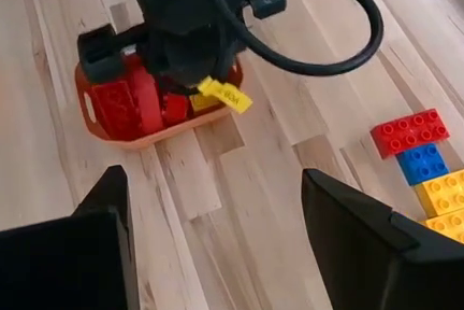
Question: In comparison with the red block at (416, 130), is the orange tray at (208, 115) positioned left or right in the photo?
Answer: left

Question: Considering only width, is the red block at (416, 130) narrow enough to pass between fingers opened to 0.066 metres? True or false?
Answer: true

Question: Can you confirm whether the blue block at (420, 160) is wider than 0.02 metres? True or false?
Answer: true

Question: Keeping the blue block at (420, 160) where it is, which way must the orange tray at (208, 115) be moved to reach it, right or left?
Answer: right

